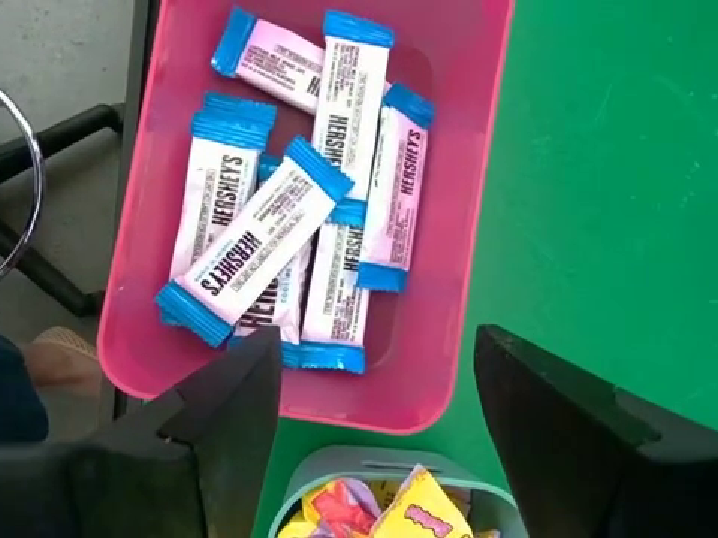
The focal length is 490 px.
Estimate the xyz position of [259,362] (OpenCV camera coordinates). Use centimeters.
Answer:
(-1.7, 1.6, 8.2)

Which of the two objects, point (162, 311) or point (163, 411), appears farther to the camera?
point (162, 311)

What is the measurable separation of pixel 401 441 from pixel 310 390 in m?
0.066

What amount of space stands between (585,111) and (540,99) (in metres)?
0.025

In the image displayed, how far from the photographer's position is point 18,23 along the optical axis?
39.27 inches

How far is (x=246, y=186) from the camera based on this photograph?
21.1cm

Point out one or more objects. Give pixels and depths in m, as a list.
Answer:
- pink tray [459, 224]: 0.194 m

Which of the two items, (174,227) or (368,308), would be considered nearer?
(174,227)

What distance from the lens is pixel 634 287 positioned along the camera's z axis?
0.263 metres

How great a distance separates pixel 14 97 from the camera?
99.6 centimetres

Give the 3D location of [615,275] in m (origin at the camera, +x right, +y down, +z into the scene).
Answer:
(0.135, 0.004, 0.261)

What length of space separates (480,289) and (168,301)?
0.497 feet

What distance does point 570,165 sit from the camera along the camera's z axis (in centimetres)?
25.8

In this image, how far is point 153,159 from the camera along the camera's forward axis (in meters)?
0.178

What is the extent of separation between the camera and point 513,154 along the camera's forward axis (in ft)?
0.833

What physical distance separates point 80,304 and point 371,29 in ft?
3.030

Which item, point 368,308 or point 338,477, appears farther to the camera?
point 368,308

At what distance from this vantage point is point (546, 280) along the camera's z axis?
0.840 ft
